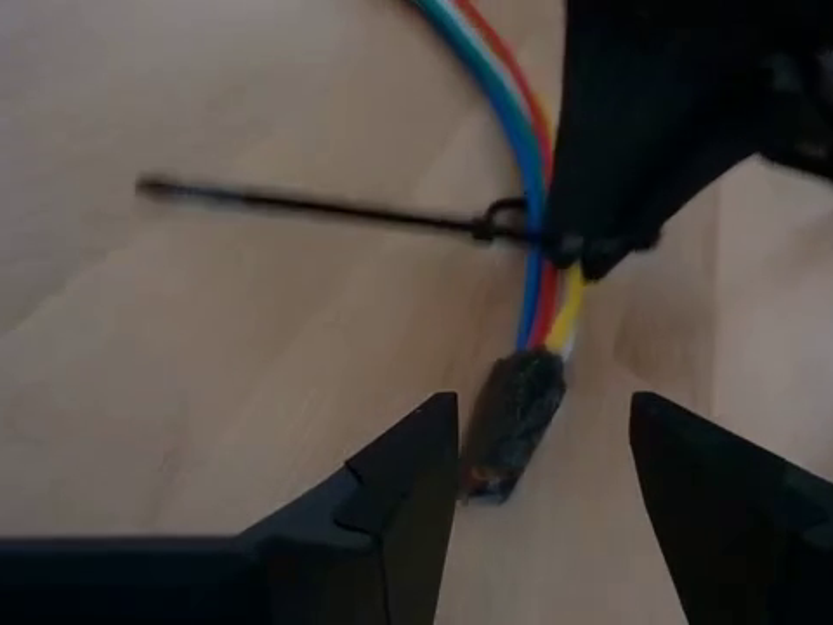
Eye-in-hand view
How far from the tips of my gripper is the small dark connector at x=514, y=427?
Something like 2.6 cm.
